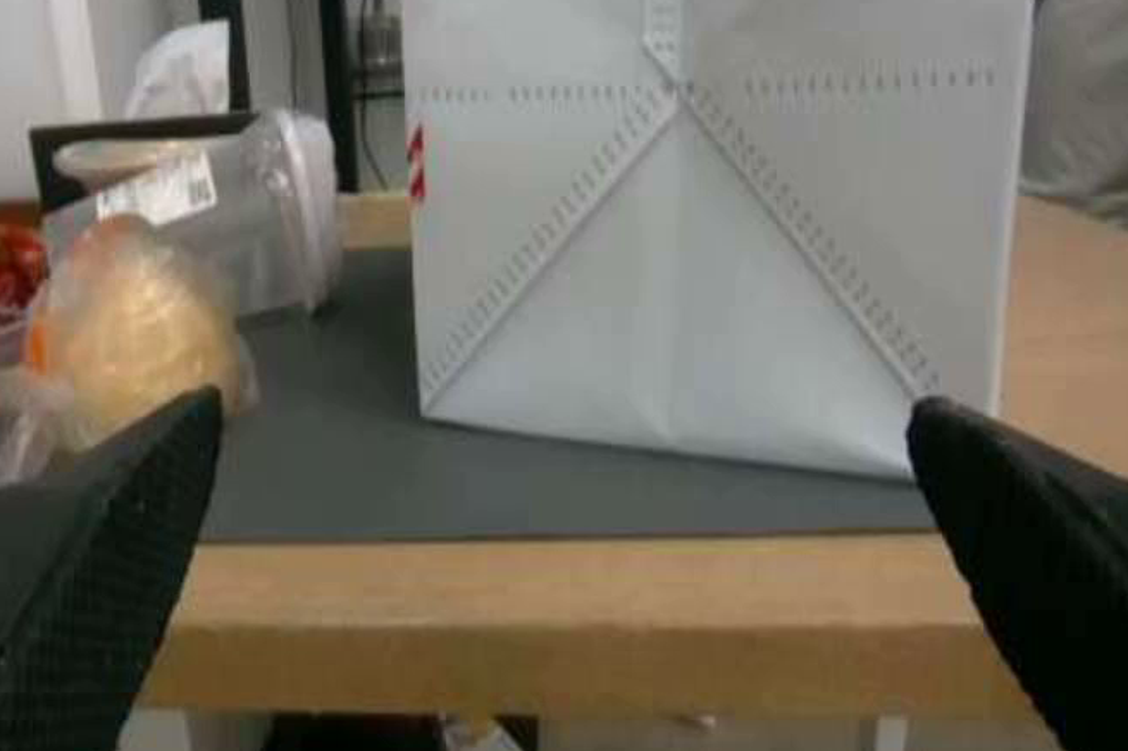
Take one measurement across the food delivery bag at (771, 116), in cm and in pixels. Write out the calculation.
Actual span ≈ 18.4 cm
Edges: (407, 116), (1022, 116)
Span in the image = 1022 - 407 = 615 px
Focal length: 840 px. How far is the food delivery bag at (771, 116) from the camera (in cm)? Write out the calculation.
Distance = focal length * actual span / span in the image = 840 * 18.4 / 615 = 25.1 cm
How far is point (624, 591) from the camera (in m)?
0.206
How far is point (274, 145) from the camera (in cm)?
43.5
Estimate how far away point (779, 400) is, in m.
0.256
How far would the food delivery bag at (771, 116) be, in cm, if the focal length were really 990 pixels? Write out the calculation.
Distance = focal length * actual span / span in the image = 990 * 18.4 / 615 = 29.6 cm
